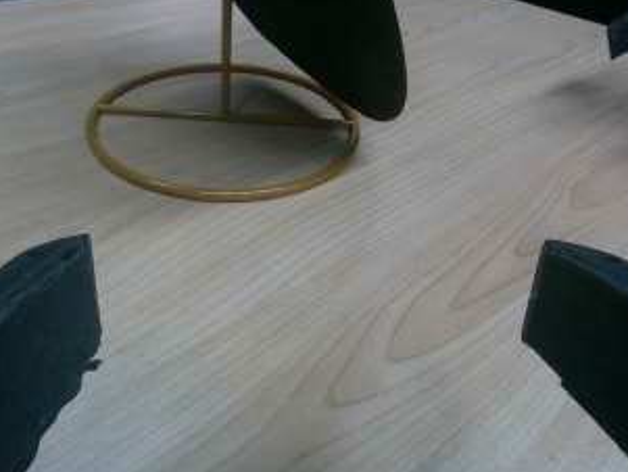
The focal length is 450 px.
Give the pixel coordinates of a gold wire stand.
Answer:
[226,136]

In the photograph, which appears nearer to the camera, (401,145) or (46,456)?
(46,456)

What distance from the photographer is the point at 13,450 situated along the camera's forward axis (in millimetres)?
62

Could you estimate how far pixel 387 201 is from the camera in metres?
0.229

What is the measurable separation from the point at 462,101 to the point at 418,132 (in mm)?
67

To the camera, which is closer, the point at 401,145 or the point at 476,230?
the point at 476,230

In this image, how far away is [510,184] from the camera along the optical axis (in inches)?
10.03

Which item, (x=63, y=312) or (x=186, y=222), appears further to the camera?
(x=186, y=222)

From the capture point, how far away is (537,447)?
14.3 cm

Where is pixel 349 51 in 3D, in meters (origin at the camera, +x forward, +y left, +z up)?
(0.199, -0.015, 0.080)

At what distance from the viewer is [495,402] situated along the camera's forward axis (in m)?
0.152

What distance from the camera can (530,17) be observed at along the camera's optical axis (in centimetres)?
52.1

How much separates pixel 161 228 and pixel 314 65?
10.2 cm

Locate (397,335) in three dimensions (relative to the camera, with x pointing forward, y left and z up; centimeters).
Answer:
(16.8, -3.0, -3.6)

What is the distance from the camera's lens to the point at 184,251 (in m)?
0.185

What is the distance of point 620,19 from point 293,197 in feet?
0.889

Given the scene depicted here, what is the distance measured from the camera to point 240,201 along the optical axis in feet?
0.705

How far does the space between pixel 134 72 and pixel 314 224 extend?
0.197 metres
